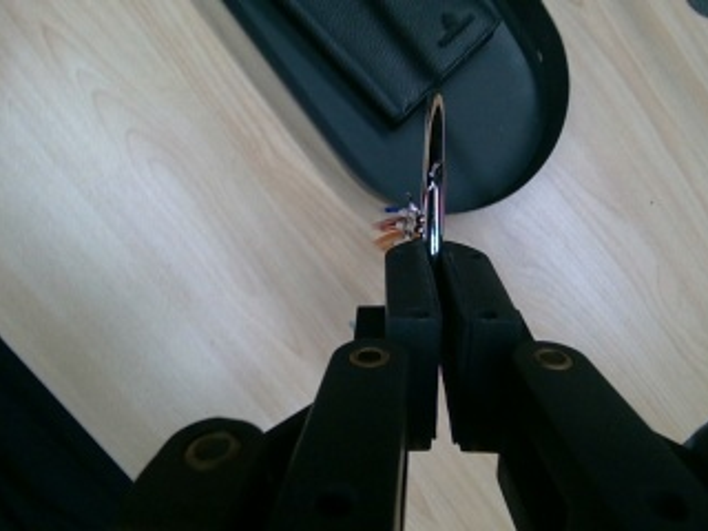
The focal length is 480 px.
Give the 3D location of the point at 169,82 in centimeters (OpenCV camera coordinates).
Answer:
(-11.3, -11.2, 30.5)

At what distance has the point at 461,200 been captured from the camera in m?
0.31

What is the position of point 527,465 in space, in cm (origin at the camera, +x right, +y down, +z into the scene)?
(2.5, 2.9, 6.8)

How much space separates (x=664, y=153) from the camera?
31.8 cm

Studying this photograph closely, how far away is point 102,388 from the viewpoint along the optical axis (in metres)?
0.31

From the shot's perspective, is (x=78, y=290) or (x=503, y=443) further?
(x=78, y=290)

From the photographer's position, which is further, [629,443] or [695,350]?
[695,350]

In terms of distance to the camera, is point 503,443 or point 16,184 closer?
point 503,443

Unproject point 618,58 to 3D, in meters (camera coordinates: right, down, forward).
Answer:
(0.181, -0.141, 0.313)

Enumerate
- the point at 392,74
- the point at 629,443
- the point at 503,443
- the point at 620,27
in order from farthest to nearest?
the point at 620,27 > the point at 392,74 > the point at 503,443 > the point at 629,443

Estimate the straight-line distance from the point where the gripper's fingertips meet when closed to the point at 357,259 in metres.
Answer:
0.20

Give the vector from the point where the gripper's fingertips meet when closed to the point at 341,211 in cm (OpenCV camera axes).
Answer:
(-2.5, -4.1, 20.1)

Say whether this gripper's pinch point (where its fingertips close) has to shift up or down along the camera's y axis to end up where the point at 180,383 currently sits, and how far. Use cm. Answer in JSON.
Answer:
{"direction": "down", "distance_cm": 6.9}

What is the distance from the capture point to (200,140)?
0.31 metres

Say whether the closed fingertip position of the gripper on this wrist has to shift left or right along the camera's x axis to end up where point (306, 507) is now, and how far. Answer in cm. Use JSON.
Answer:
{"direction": "left", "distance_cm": 2.3}

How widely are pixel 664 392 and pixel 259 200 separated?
1.029 ft

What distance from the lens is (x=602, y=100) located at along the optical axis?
12.36 inches

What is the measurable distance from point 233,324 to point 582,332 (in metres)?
0.24

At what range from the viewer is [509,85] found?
12.12 inches

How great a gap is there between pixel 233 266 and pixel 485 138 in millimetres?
183

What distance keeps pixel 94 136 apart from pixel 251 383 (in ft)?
0.59

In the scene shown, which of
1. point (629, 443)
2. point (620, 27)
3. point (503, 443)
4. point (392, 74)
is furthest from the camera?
point (620, 27)

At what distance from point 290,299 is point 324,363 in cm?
4.7

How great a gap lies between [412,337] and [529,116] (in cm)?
27.6

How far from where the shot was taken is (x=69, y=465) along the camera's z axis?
343 mm

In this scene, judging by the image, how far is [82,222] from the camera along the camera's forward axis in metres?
0.31

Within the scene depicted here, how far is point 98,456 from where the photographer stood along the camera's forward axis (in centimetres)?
33.4
